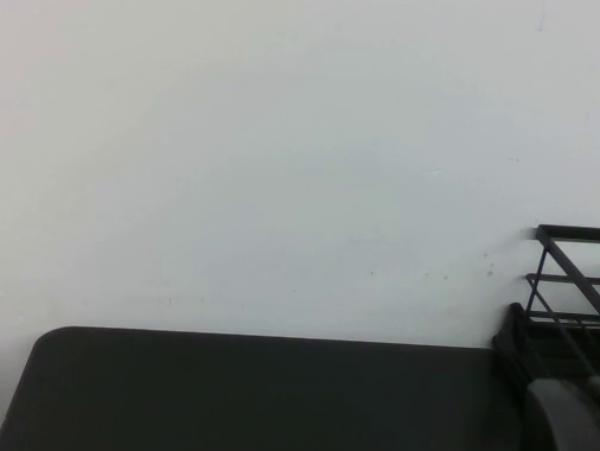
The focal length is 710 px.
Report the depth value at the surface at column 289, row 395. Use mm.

622mm

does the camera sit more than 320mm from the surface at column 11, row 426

Yes

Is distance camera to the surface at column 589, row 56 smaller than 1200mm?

Yes

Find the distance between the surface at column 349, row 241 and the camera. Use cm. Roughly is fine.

68cm

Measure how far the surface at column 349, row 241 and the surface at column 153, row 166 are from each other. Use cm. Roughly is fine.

19cm

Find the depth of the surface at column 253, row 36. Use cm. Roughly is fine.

58cm

